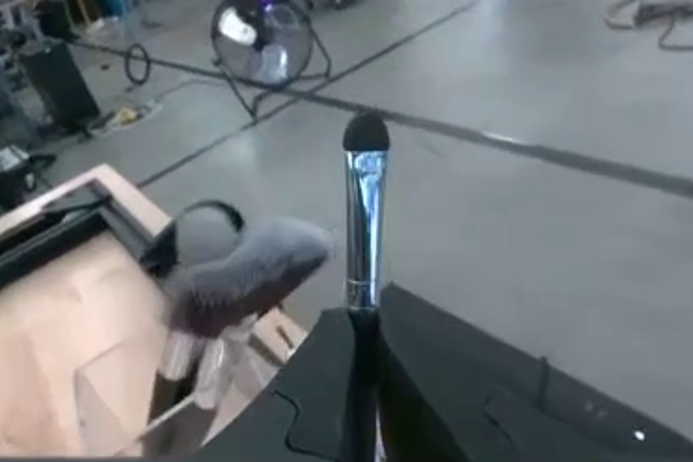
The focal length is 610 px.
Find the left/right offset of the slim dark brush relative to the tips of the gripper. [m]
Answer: 0.001 m left
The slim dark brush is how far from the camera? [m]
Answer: 0.098 m
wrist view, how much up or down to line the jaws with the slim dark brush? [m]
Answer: 0.021 m up
